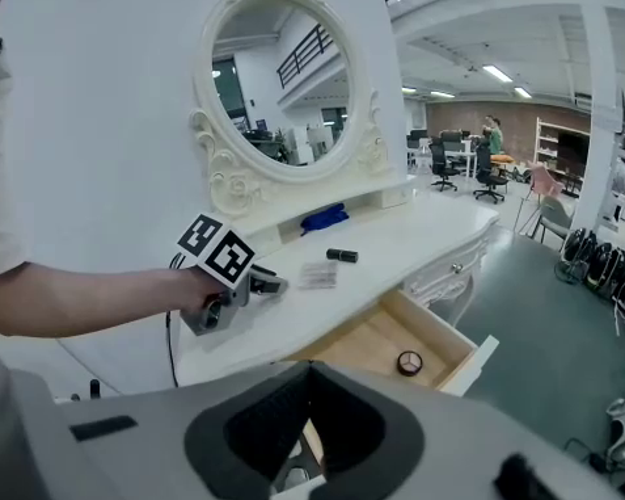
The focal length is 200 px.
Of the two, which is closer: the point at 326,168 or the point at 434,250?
the point at 434,250

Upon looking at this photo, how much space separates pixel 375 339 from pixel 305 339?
0.646 ft

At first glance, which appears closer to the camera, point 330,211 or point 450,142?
point 330,211

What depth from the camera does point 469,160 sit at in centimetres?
382.3

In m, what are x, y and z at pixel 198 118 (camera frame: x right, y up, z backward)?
(-0.299, 0.352, -0.433)

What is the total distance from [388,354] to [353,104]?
0.787 m

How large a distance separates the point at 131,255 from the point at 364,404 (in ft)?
2.220

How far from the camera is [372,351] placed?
0.384m

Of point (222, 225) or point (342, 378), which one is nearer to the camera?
point (342, 378)

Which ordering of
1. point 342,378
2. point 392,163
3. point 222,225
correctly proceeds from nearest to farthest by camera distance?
point 342,378 < point 222,225 < point 392,163

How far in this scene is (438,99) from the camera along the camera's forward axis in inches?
168.18

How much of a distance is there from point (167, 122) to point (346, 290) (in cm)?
61.5

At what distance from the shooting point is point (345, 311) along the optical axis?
330 millimetres

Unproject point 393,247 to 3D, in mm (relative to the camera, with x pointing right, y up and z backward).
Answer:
(200, 8, -468)

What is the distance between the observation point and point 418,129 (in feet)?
16.057

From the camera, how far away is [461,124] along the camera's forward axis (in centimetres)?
417.6

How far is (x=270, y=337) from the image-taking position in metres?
0.303

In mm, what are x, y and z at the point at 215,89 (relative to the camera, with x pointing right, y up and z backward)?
(-255, 431, -421)

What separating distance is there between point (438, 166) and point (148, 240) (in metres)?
5.096

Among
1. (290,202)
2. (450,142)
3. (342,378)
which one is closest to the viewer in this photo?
(342,378)

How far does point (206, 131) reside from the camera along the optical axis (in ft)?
1.504

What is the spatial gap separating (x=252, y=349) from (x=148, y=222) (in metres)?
0.472

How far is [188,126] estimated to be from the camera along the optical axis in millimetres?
437
